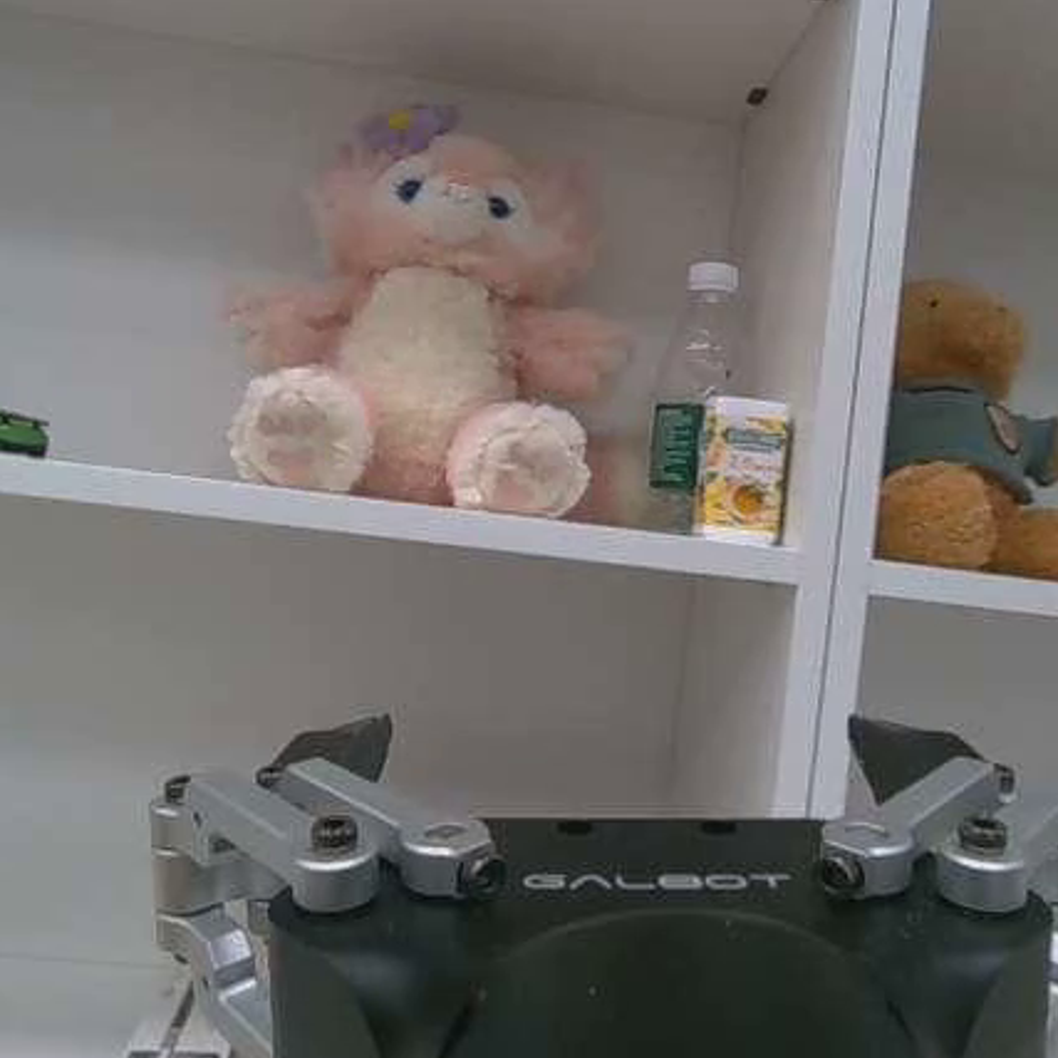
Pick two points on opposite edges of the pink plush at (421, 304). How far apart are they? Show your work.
True size ≈ 20.0 cm
Opposite edges: (296, 290), (619, 327)
Size in pixels = √((619 - 296)² + (327 - 290)²) = 325 px
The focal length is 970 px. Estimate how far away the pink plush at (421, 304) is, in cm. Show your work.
Distance from the camera = focal length · true size / size in pixels = 970 · 20.0 / 325 = 59.7 cm
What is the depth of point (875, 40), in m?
0.511
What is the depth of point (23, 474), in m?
0.459
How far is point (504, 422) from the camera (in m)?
0.511
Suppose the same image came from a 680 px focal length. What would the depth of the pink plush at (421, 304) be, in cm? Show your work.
Distance from the camera = focal length · true size / size in pixels = 680 · 20.0 / 325 = 41.8 cm
